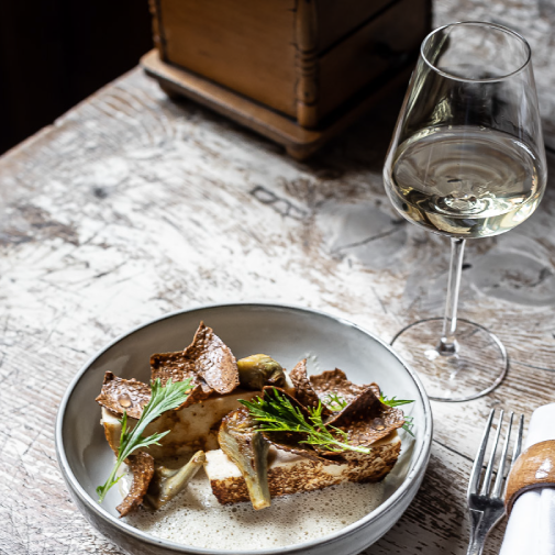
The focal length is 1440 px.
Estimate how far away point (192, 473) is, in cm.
78.3
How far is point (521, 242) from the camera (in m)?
0.978
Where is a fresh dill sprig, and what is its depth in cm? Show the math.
Position in the image: (147, 415)
Opposite edges: (98, 494), (179, 379)
Size in pixels = √((179 - 98)² + (494 - 379)²) = 141 px
True size ≈ 7.5 cm
Depth = focal length × true size / size in pixels = 1440 × 7.5 / 141 = 76.6 cm
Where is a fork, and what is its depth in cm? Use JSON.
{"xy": [481, 526], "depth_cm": 77.5}
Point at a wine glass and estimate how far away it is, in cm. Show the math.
Position in the image: (464, 181)
Opposite edges: (451, 399), (477, 21)
Size in pixels = √((477 - 451)² + (399 - 21)²) = 379 px
True size ≈ 21.3 cm
Depth = focal length × true size / size in pixels = 1440 × 21.3 / 379 = 80.9 cm
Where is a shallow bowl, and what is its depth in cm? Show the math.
Position in the image: (243, 340)
Opposite edges: (59, 456), (428, 413)
Size in pixels = √((428 - 59)² + (456 - 413)²) = 371 px
True size ≈ 20.9 cm
Depth = focal length × true size / size in pixels = 1440 × 20.9 / 371 = 81.1 cm
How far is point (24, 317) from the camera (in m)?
0.940
